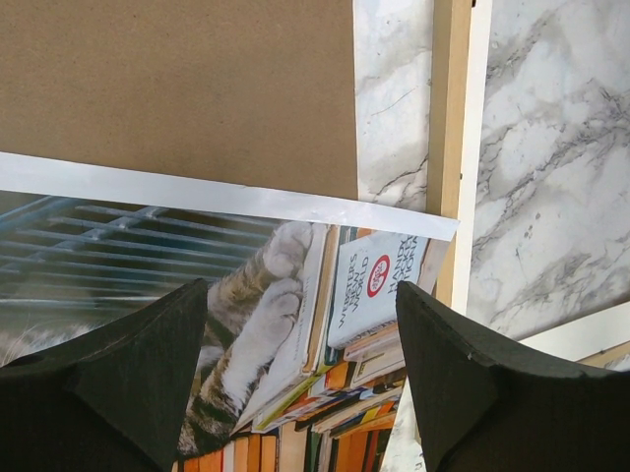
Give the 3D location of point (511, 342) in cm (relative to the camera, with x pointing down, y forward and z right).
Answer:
(2.3, 8.8, 4.4)

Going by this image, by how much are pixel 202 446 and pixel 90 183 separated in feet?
0.553

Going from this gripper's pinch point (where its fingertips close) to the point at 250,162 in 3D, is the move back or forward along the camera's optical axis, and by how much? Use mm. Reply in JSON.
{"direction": "forward", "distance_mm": 56}

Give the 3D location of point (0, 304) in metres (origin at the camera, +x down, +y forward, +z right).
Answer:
(0.029, 0.172, -0.143)

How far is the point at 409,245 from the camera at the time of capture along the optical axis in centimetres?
25.6

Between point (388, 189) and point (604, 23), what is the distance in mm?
231

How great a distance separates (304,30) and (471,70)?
120 mm

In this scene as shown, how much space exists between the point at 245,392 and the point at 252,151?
14.7cm

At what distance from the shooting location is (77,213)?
0.176 metres

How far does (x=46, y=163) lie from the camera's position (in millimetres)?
166

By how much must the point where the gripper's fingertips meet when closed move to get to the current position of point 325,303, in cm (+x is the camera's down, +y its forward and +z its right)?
(2.1, 9.8, 1.1)

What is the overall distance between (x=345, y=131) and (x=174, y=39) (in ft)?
0.326

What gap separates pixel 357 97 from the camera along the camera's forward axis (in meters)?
0.224

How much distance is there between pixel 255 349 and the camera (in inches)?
9.23

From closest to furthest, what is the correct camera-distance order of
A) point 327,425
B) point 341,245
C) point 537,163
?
point 341,245 < point 327,425 < point 537,163

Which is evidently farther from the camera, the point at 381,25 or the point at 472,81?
the point at 472,81

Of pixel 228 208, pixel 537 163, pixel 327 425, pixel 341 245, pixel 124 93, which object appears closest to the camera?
pixel 124 93

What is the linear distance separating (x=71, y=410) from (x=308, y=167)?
17.4 centimetres

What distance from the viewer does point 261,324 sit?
23.2cm

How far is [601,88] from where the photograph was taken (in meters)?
0.319

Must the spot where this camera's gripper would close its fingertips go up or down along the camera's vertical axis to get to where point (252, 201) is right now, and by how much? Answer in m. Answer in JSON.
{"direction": "up", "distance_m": 0.040}

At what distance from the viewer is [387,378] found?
0.938 ft

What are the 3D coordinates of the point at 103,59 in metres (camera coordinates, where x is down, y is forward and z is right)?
(-0.079, 0.166, -0.093)

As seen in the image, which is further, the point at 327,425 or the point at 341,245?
the point at 327,425

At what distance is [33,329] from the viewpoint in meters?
0.180

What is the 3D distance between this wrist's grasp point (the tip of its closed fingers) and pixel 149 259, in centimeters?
9.2
